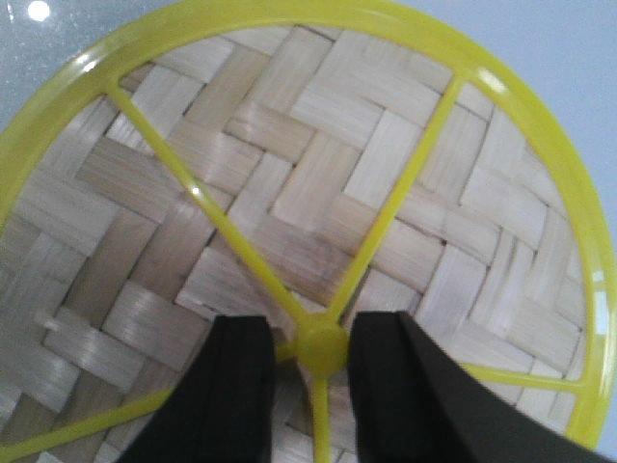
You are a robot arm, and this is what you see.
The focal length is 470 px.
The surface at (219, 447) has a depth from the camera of 0.073 m.
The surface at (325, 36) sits 0.151 m from the camera.
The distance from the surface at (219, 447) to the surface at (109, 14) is 0.150 m.
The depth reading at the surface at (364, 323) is 0.112 m.
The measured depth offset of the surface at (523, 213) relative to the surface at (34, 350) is 0.021 m.
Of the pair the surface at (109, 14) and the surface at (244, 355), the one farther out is the surface at (109, 14).
